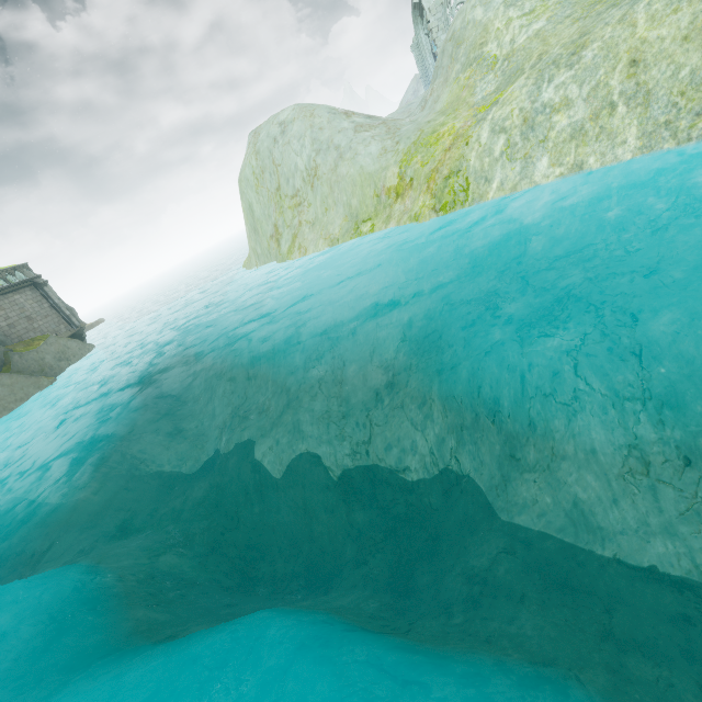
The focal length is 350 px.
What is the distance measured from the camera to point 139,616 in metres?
10.2

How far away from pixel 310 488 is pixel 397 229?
12282mm

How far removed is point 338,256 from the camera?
756 inches

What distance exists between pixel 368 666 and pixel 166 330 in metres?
39.3

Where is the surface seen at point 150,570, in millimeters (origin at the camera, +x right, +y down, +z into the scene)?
(-7329, 8052, 12852)

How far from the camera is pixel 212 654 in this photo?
18.5 feet

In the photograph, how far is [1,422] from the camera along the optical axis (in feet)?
69.2

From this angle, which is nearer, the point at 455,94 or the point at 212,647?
the point at 212,647

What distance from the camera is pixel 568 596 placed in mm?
7496

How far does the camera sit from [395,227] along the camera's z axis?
54.7 ft

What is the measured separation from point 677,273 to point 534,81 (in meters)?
8.83

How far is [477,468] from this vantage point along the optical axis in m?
10.9

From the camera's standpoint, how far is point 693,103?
8859 mm

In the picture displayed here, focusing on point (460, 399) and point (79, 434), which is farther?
point (79, 434)

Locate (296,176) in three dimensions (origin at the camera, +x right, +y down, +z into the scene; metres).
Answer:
(-3.47, -11.18, 22.44)

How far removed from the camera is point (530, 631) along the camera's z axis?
6.83 m

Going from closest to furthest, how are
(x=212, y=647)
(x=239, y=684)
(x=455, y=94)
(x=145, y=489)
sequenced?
(x=239, y=684), (x=212, y=647), (x=455, y=94), (x=145, y=489)

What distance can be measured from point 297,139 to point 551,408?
70.8 feet

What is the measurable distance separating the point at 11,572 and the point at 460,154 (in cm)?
2535

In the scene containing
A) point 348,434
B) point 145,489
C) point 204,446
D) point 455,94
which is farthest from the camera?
point 204,446

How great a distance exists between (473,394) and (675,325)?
4.82 metres

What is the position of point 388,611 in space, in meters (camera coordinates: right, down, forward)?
(1.03, 7.11, 9.59)

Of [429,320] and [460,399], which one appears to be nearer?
[460,399]
